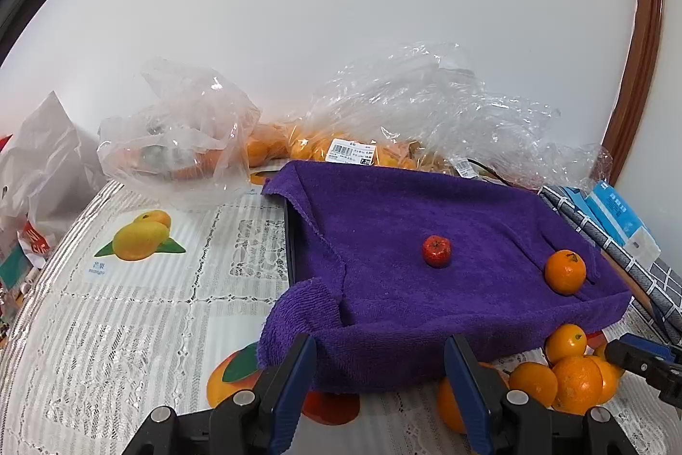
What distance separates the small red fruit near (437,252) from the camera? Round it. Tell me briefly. Around 23 cm.
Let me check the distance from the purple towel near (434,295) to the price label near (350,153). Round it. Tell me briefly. That's roughly 22 cm.
